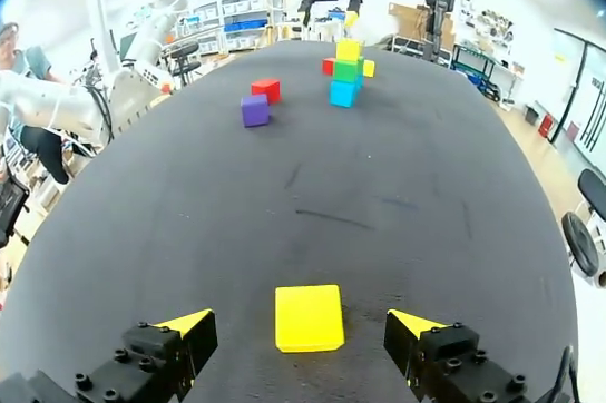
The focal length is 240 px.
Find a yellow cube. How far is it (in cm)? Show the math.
Position in the image: (308, 311)
Edge pixels: (275, 320), (342, 317)
Size in pixels = √((342 − 275)² + (320 − 317)²) = 67 px
Real size ≈ 3.0 cm
Depth = focal length × real size ÷ size in pixels = 240 × 3.0 ÷ 67 = 10.7 cm
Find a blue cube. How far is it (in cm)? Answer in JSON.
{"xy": [342, 95], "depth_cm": 27.9}
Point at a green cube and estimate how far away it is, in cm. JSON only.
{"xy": [344, 69], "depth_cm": 25.8}
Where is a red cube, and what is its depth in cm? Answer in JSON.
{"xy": [269, 88], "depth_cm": 27.1}
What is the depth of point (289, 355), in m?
0.12
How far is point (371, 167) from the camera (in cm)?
21.0
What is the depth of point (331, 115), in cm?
27.0
